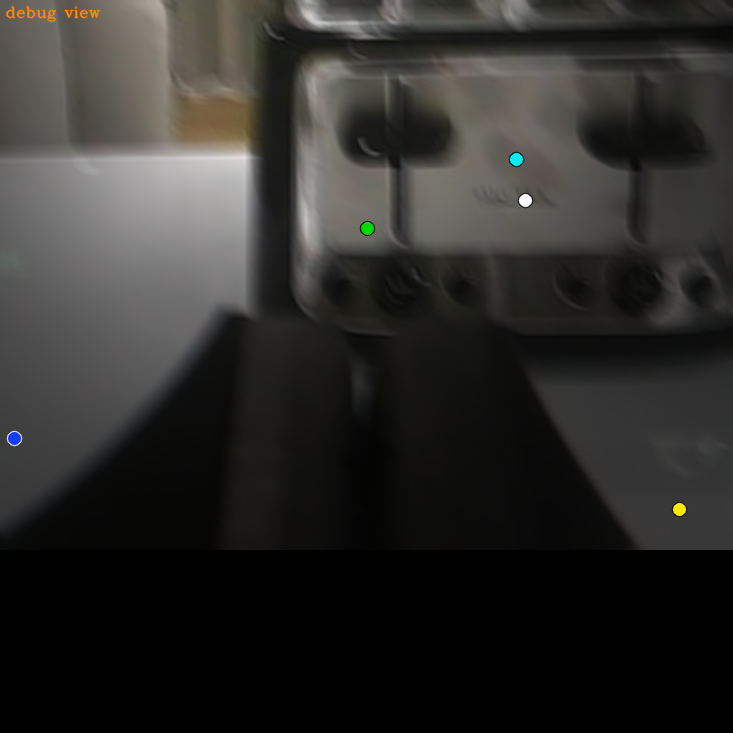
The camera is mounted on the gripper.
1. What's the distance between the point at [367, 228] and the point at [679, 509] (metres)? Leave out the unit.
0.190
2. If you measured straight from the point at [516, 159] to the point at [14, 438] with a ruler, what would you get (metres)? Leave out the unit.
0.268
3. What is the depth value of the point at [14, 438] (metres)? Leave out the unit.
0.533
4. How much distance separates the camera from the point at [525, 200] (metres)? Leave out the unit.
0.544
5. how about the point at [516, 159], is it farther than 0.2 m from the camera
Yes
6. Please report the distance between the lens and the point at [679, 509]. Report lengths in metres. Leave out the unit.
0.472
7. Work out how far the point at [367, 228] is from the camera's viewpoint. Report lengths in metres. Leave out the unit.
0.552
